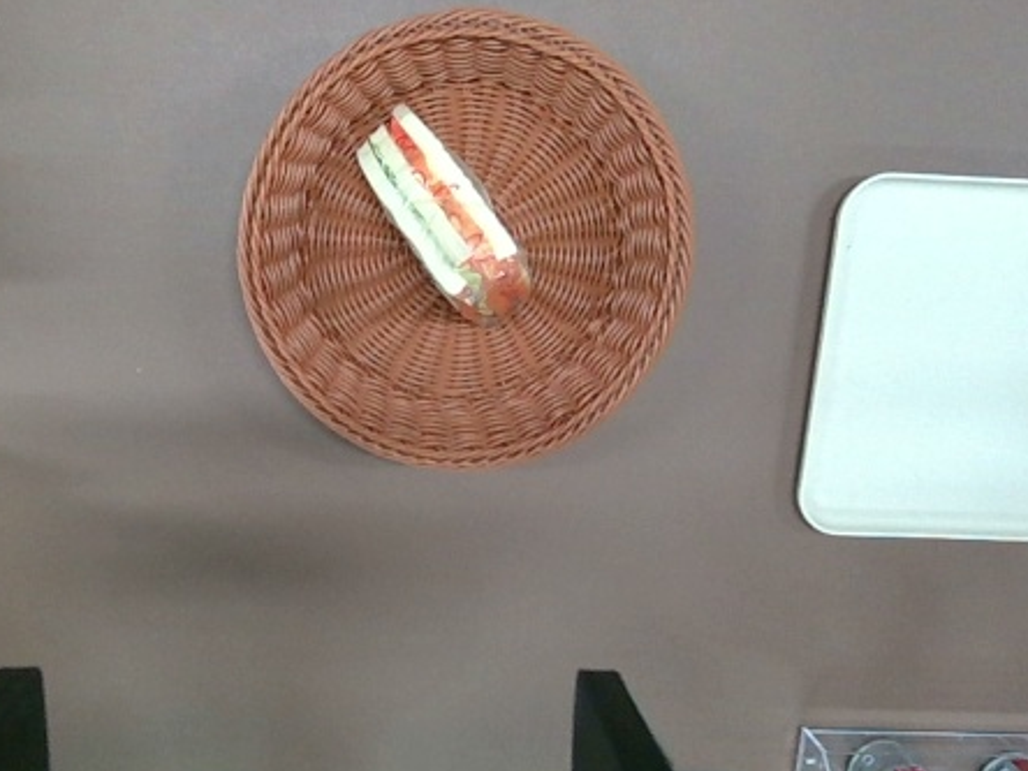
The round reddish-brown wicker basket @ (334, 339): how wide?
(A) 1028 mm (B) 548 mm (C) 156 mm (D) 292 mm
D
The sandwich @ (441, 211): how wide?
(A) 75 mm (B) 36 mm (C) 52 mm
C
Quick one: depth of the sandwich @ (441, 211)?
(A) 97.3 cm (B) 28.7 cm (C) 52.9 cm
C
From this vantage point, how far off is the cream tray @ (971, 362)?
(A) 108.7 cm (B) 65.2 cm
B
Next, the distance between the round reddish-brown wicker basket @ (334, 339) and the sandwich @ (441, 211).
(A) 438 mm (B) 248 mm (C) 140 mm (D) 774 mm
C
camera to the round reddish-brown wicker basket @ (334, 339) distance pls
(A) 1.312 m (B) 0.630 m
B
